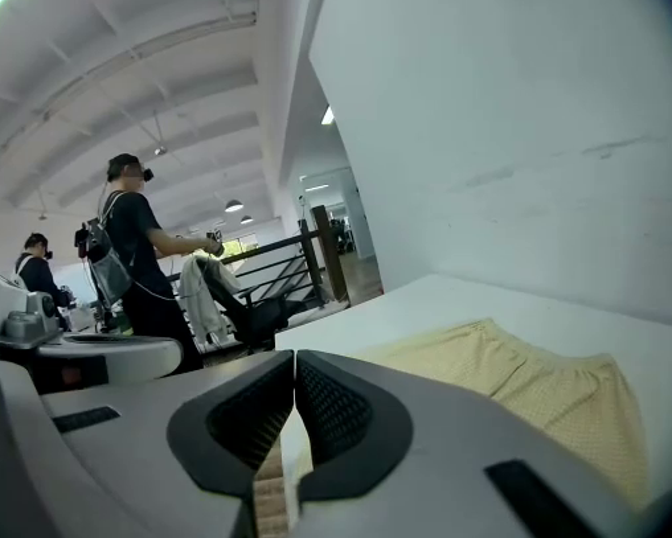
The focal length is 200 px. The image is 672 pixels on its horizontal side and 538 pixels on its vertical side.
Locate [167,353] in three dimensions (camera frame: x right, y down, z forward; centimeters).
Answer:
(-12.1, 6.6, 10.9)

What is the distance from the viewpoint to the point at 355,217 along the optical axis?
177.20 inches

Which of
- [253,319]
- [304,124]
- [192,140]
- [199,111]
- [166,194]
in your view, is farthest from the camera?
[166,194]

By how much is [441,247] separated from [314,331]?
0.509m

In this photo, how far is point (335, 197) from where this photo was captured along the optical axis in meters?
4.572

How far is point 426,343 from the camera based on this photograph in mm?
420

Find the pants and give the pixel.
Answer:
(528, 390)

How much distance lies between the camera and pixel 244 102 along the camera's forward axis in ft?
8.200

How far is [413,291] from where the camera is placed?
671mm

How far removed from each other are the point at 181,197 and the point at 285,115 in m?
3.516

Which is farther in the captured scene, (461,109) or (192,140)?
(192,140)

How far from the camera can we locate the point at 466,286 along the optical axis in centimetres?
57.9

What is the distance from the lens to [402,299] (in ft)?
2.117

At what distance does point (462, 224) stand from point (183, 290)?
5.228 ft

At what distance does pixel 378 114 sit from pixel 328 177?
13.062 feet

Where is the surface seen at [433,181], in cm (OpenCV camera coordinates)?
(32.4, -27.6, 59.6)

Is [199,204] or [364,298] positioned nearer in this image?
[364,298]

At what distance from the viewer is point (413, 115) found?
53.9 centimetres
